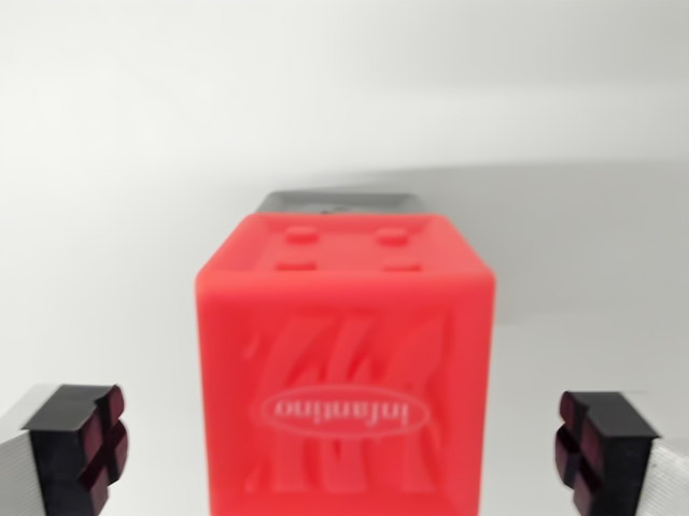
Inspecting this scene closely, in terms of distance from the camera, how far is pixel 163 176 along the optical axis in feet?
0.657

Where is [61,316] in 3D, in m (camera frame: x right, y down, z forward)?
(-0.114, 0.022, 0.216)

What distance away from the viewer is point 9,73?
190 millimetres

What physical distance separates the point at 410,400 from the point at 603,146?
0.139m

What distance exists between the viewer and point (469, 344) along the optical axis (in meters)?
0.104

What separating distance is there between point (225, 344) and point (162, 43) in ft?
0.427

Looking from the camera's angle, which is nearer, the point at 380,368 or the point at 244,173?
the point at 380,368

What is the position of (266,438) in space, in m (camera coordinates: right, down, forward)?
(-0.017, 0.035, 0.108)

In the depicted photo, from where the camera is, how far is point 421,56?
0.189 m

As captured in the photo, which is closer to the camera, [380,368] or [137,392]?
[380,368]

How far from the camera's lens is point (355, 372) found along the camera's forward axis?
0.345 ft

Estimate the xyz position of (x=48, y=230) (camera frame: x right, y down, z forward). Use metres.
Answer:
(-0.114, -0.011, 0.206)

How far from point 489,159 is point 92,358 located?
17.4cm

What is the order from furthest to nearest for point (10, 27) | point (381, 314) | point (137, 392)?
point (137, 392) → point (10, 27) → point (381, 314)

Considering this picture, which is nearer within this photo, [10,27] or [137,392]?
[10,27]

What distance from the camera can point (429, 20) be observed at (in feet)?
0.610

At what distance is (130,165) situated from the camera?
0.653ft

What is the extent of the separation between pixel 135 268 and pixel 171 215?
0.026m

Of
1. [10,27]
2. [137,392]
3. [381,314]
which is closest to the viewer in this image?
[381,314]

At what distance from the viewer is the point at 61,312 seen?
215mm

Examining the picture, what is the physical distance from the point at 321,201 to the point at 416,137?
41 millimetres

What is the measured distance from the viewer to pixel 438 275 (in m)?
0.102

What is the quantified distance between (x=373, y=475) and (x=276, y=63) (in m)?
0.140
